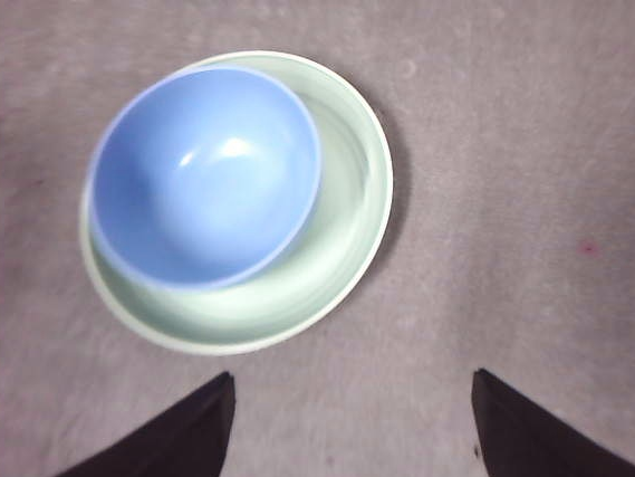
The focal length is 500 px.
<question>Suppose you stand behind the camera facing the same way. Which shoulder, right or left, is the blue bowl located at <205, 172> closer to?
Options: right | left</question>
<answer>left</answer>
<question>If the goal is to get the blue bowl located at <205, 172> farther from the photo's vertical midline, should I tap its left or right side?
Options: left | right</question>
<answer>right</answer>
